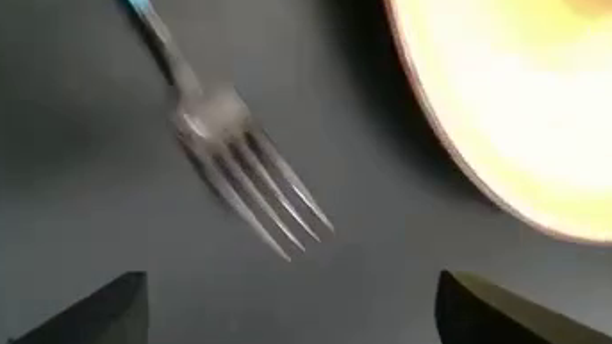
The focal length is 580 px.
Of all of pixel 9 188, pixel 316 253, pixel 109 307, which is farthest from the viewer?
pixel 316 253

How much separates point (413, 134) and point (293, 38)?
0.063m

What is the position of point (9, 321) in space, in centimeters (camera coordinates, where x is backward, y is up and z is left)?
(-17.6, -4.9, 9.6)

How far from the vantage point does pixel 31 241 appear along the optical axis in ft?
0.571

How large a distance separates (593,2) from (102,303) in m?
0.228

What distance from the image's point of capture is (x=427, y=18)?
0.199 m

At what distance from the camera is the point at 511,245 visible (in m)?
0.267

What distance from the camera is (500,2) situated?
0.221m

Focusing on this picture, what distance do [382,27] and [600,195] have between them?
0.377 ft

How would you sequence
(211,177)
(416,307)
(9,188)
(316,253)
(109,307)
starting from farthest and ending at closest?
(416,307)
(316,253)
(211,177)
(9,188)
(109,307)

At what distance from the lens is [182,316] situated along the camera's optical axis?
0.203 meters

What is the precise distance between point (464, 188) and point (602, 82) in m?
0.069

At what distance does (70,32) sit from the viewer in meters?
0.167

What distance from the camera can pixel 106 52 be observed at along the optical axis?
0.567 feet

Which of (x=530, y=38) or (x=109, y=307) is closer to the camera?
(x=109, y=307)

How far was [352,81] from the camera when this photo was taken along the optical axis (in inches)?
8.40

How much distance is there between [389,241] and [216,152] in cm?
8.3

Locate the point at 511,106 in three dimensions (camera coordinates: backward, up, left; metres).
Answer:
(-0.225, 0.024, -0.075)

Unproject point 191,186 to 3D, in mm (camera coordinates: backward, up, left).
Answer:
(-194, -5, 39)

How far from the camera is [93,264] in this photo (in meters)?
0.185

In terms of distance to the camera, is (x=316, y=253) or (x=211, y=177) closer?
(x=211, y=177)

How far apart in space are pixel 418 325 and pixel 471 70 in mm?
109

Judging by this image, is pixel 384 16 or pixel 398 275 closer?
pixel 384 16
